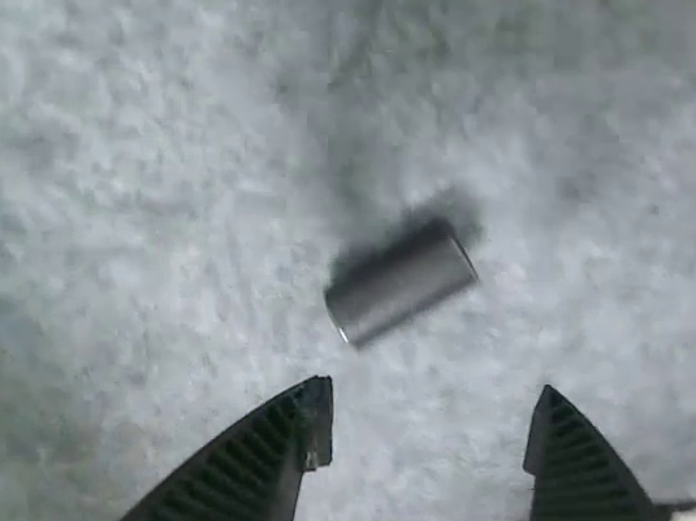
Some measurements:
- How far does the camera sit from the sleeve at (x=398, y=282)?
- 0.134 metres or so.
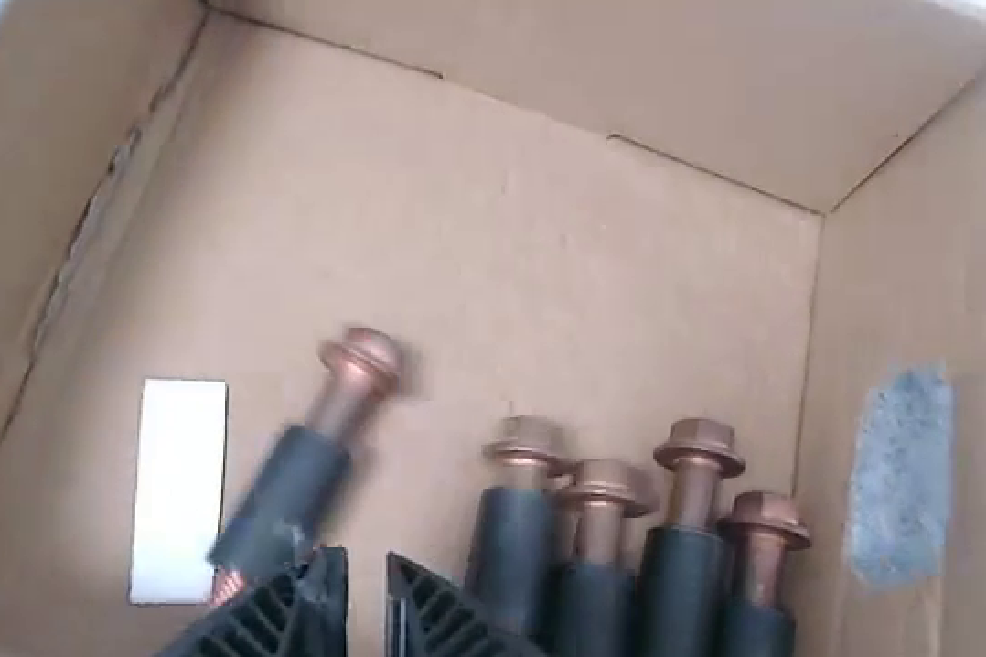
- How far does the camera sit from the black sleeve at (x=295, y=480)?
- 0.178 metres or so.
